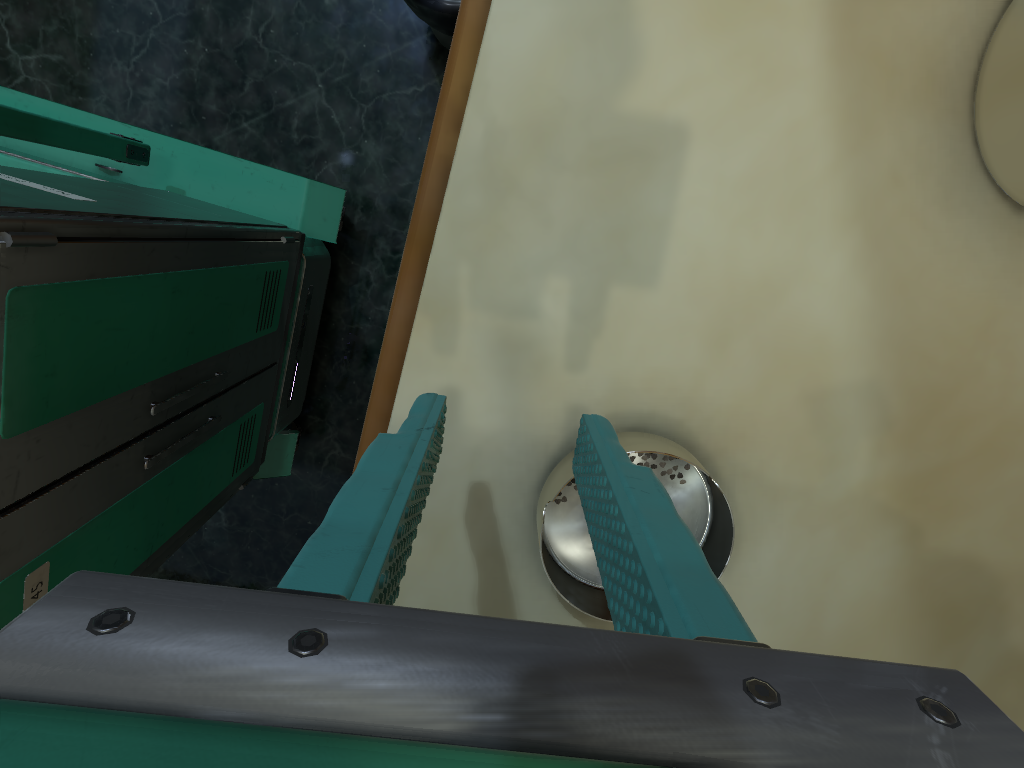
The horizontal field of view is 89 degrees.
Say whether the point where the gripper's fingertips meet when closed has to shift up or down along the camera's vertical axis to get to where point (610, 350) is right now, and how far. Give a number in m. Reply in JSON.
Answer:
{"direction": "up", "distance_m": 0.036}

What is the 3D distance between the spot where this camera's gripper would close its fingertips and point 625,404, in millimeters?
85

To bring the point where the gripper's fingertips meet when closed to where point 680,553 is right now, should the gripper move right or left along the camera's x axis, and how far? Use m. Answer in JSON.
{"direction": "right", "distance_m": 0.038}

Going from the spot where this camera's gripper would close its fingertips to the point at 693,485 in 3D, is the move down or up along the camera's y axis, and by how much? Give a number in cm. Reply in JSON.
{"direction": "down", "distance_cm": 3.5}

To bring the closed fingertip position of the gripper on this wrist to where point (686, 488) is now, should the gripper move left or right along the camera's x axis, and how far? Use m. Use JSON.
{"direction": "right", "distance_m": 0.093}

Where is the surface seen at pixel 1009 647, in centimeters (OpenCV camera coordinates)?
(29.4, 15.6, 31.0)

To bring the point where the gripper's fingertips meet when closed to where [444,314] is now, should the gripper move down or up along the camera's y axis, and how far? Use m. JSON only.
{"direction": "up", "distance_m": 0.053}

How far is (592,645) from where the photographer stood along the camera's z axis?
72 mm

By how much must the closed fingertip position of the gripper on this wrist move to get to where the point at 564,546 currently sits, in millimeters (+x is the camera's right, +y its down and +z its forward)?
(29, 70, 80)

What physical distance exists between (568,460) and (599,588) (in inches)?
3.26

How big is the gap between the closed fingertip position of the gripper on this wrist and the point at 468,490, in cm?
8.5

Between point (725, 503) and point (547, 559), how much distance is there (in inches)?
3.71

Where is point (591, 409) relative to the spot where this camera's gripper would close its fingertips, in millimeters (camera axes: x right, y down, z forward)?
(41, -6, 62)

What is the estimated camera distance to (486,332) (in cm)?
25.8

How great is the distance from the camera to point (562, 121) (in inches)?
9.22

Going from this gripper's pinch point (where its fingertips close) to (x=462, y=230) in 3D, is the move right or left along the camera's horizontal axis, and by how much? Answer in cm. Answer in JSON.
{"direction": "left", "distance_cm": 2.3}

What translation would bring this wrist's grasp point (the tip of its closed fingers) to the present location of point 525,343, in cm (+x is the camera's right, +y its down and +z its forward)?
(0.7, -3.9, 5.3)

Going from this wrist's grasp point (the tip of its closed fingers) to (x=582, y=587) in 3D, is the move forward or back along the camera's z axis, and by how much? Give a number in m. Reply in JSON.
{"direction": "forward", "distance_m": 0.081}

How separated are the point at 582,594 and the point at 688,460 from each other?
0.096 meters

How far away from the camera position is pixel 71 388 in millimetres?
382
